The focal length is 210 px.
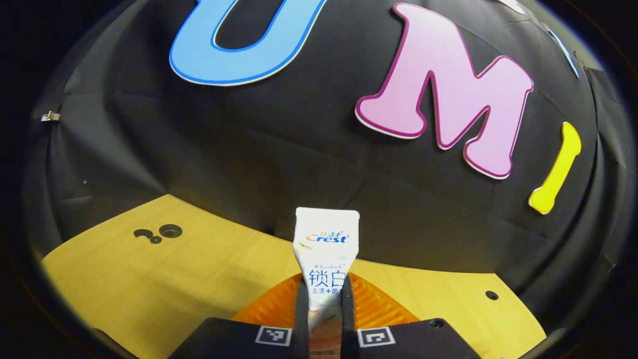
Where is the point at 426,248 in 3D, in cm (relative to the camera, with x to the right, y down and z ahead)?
(23.7, 17.3, 38.6)

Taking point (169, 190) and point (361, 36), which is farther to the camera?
point (169, 190)

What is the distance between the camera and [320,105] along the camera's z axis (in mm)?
297

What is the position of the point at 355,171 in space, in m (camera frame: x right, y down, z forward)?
(0.060, -0.016, 0.336)

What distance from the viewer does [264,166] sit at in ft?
1.16

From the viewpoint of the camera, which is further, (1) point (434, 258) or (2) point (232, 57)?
(1) point (434, 258)

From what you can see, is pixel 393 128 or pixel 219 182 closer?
pixel 393 128

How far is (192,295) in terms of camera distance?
21.7cm

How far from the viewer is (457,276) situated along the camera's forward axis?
0.41m

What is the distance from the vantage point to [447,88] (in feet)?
0.83

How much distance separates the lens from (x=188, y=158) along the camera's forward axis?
0.37 m

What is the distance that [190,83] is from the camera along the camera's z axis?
293 millimetres

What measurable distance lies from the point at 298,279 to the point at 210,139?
0.33 meters

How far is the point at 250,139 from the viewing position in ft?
1.09

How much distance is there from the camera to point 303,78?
0.921 ft

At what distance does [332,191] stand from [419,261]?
0.29 metres

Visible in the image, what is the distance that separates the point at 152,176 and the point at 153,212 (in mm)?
112

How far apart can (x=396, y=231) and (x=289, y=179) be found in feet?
0.78

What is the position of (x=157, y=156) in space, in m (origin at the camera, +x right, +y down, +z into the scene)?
(-0.380, -0.065, 0.371)

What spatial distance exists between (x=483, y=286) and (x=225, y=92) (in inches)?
32.18

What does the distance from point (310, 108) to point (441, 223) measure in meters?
0.35

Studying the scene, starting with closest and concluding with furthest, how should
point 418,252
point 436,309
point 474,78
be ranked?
point 474,78
point 436,309
point 418,252

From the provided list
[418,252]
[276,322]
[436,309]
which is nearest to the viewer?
[276,322]
